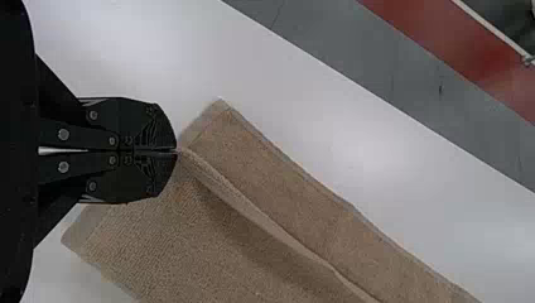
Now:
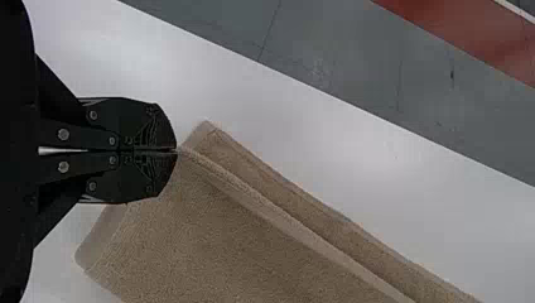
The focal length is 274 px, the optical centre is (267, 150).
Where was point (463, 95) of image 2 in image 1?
[450, 110]
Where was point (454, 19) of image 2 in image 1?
[446, 38]
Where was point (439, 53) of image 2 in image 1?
[430, 68]
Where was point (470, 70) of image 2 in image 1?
[457, 87]
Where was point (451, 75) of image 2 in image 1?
[439, 89]
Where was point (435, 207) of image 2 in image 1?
[431, 188]
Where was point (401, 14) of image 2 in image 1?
[398, 27]
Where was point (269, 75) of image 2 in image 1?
[288, 49]
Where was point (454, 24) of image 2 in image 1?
[446, 43]
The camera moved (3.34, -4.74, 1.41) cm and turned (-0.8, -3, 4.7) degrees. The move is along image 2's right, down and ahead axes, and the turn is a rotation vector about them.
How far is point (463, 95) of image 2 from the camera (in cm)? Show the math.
Same point in image 1: (450, 110)
Lens distortion: small
With the camera's turn undone = (450, 110) rotated by (0.8, 3, -4.7) degrees = (468, 88)
Parallax in y = 88 - 95 = -7 px, too small to triangulate
Estimated depth ≈ 179.7 cm
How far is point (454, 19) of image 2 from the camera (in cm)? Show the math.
Same point in image 1: (446, 38)
Lens distortion: small
With the camera's turn undone = (446, 38) rotated by (0.8, 3, -4.7) degrees = (458, 14)
Parallax in y = 14 - 19 = -5 px, too small to triangulate
Estimated depth ≈ 209.4 cm
